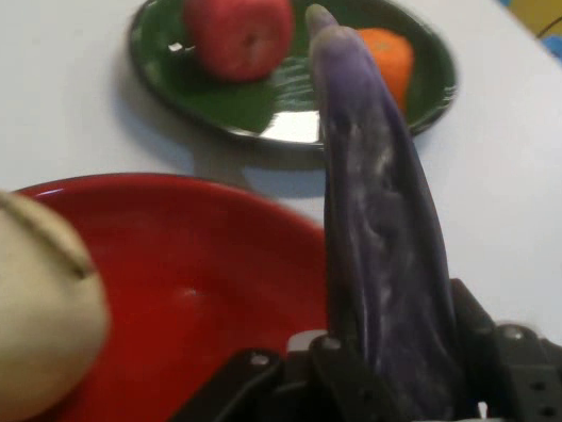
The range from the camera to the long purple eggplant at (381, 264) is 6.6 inches.
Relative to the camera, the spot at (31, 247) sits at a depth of 8.5 inches.
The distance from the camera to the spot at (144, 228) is 12.5 inches.
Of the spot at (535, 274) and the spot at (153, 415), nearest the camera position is the spot at (153, 415).
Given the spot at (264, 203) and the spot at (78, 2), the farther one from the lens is the spot at (78, 2).
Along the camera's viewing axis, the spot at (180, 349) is 11.3 inches out.
